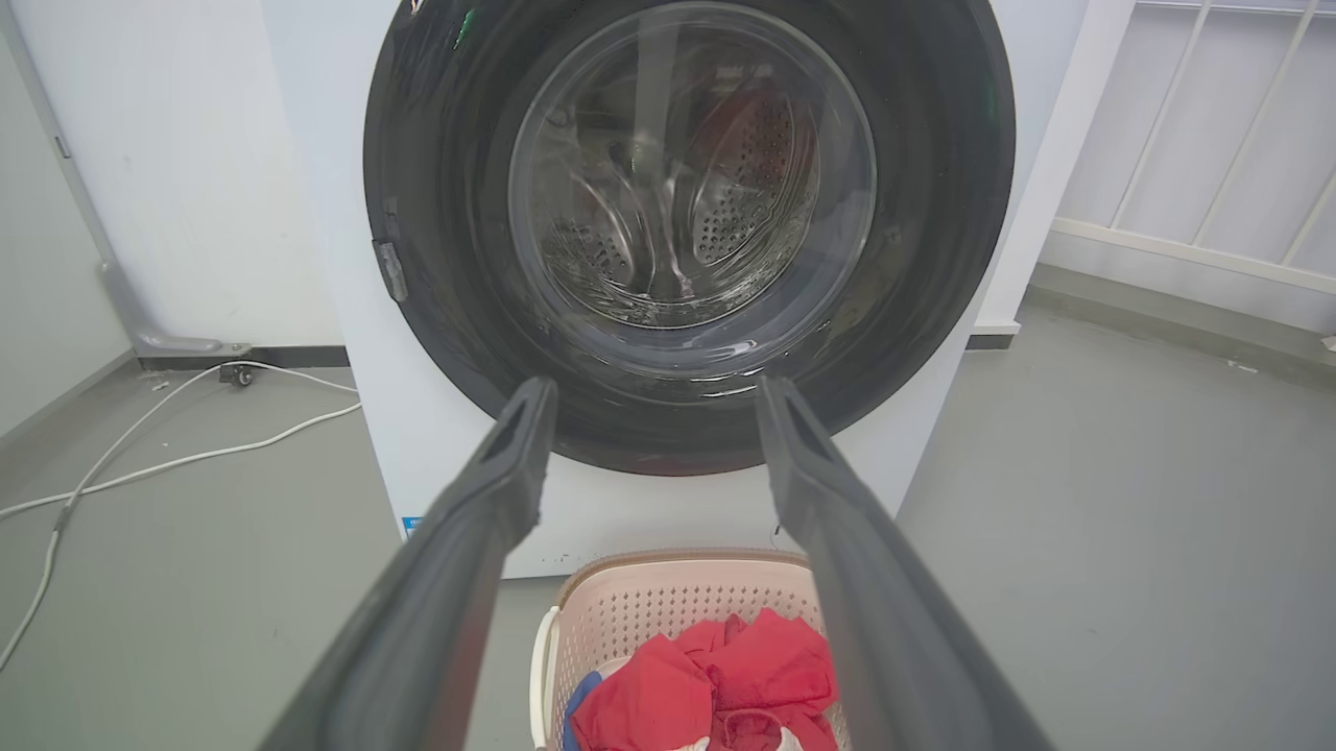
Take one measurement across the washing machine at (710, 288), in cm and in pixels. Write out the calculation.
Actual size: about 54.5 cm
Edges: (333, 288), (979, 288)
Size in pixels = 979 - 333 = 646 px
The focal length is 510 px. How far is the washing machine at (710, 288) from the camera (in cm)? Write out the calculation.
Distance = focal length * actual size / size in pixels = 510 * 54.5 / 646 = 43.0 cm
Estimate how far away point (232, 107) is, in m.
0.818
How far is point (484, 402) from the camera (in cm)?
45.7
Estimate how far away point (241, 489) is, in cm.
78.7
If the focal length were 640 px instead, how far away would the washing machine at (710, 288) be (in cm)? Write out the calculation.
Distance = focal length * actual size / size in pixels = 640 * 54.5 / 646 = 54.0 cm
